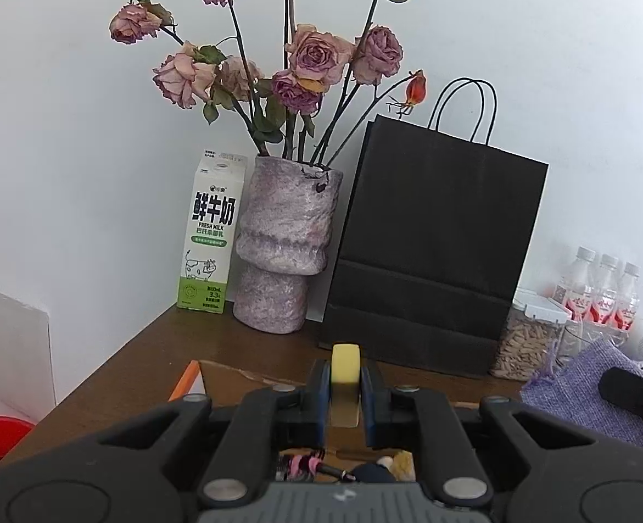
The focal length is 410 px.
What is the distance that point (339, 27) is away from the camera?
0.580m

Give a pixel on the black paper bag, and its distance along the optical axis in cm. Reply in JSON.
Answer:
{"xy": [431, 241], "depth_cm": 53.6}

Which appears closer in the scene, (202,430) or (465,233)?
(202,430)

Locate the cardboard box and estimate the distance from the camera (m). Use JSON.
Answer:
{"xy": [196, 376], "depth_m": 0.305}

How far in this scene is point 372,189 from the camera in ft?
1.743

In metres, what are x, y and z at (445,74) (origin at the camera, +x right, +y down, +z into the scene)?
(0.192, -0.298, 0.582)

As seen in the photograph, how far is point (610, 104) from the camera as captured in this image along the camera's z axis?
562 millimetres

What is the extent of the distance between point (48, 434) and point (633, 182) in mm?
911

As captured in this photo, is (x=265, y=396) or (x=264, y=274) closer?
(x=265, y=396)

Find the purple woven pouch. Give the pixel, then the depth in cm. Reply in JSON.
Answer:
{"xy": [592, 395], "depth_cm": 17.8}

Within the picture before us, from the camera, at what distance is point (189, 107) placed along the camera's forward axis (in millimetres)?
428

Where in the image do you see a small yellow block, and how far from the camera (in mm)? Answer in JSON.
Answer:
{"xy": [346, 376], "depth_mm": 120}

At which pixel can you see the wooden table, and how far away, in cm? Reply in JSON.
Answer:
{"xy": [129, 379], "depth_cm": 38.2}

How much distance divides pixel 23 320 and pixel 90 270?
261 mm

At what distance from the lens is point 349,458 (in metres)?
0.337

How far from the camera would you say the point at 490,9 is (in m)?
0.551

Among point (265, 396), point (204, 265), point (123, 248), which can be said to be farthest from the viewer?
point (123, 248)

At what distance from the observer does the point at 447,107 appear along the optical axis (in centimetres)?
57.8

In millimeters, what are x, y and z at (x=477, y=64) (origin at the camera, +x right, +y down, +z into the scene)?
(248, -320, 574)

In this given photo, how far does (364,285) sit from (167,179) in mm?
380

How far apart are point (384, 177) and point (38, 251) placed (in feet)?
2.300

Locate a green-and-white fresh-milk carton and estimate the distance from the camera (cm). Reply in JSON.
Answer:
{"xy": [210, 234], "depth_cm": 56.9}

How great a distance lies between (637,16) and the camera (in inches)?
20.22
